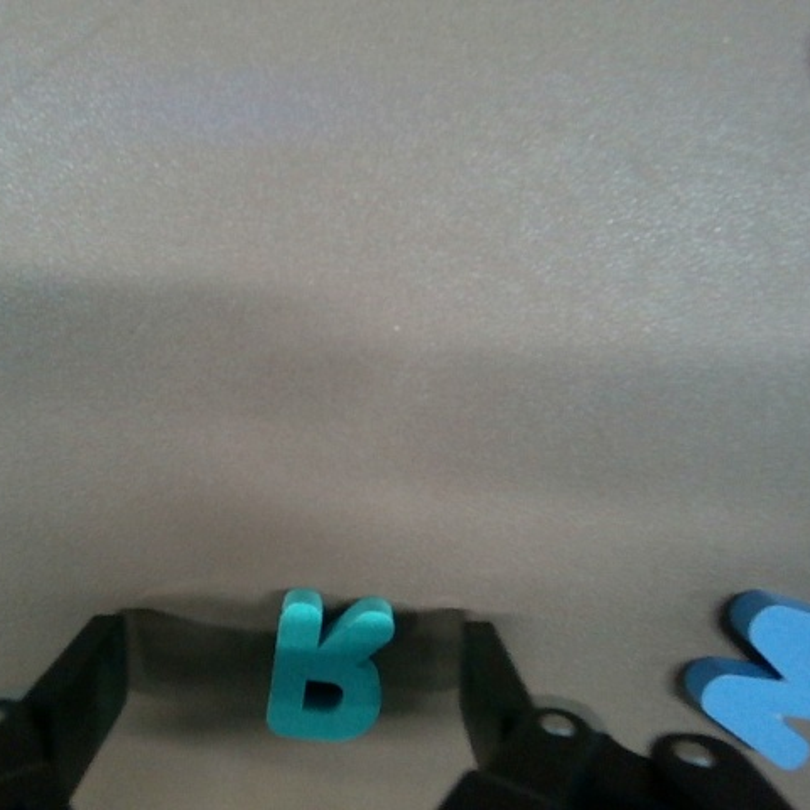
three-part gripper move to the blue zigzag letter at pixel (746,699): right by 104 millimeters, down by 1 millimeter, back by 18 millimeters
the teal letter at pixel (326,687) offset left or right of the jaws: right by 9 millimeters
